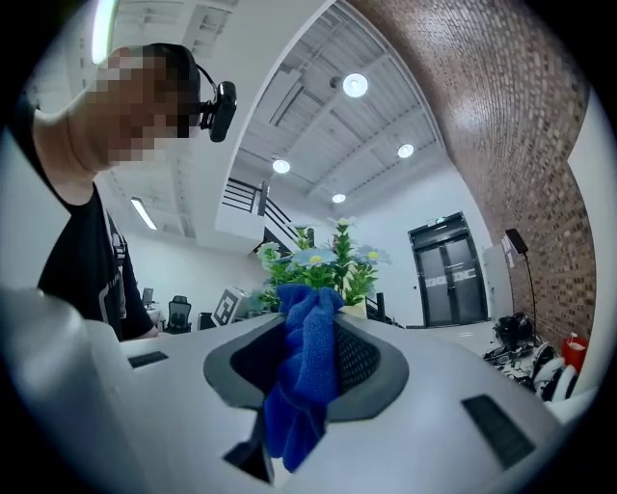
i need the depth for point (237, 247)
I'd estimate 3.616 metres.

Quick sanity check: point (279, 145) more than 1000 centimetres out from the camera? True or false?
False

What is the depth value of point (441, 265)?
Approximately 3.563 metres.

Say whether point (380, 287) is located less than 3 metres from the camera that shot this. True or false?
False

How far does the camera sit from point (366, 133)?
Estimated at 3.997 metres.

